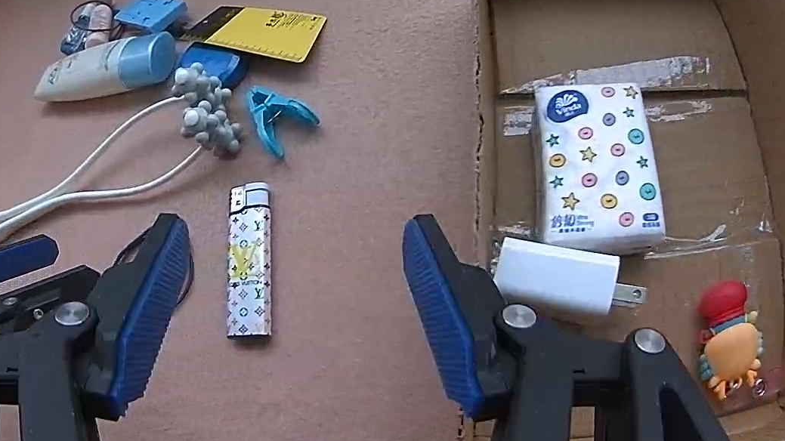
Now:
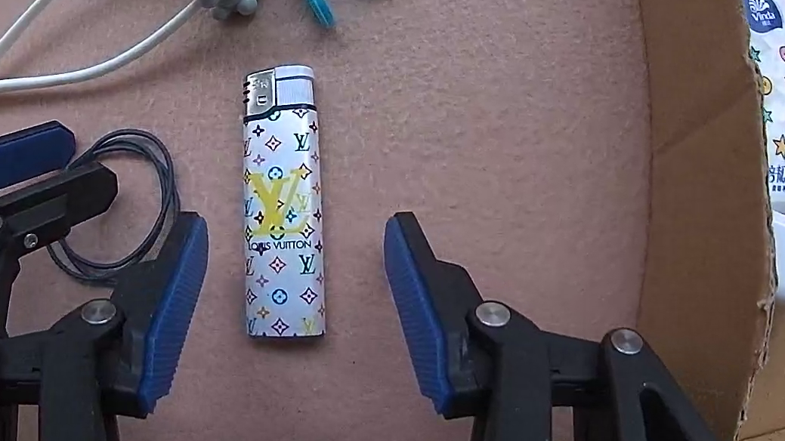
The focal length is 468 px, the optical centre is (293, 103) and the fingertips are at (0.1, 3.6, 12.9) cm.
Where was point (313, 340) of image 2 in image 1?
[265, 341]
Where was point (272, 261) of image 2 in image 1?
[240, 292]
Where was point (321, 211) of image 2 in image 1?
[269, 265]
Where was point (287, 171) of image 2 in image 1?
[250, 242]
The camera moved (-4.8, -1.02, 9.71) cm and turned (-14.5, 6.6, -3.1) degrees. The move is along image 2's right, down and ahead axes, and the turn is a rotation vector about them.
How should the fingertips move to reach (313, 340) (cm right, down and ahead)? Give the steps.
Match in image 1: (265, 341)
Lens distortion: too large to triangulate
Depth: about 12.3 cm
Right of the camera: about 0.6 cm
Down from the camera: about 6.9 cm
From the fingertips = (right, down, depth) - fingertips = (0.6, 6.9, 12.3) - (0.1, 3.6, 12.9) = (0.5, 3.3, -0.6) cm
Between the fingers? no
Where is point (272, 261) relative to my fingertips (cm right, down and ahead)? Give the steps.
Match in image 1: (240, 292)
Lens distortion: too large to triangulate
Depth: about 12.4 cm
Right of the camera: about -0.6 cm
Down from the camera: about 4.4 cm
From the fingertips = (right, down, depth) - fingertips = (-0.6, 4.4, 12.4) - (0.1, 3.6, 12.9) = (-0.7, 0.8, -0.5) cm
Between the fingers? yes
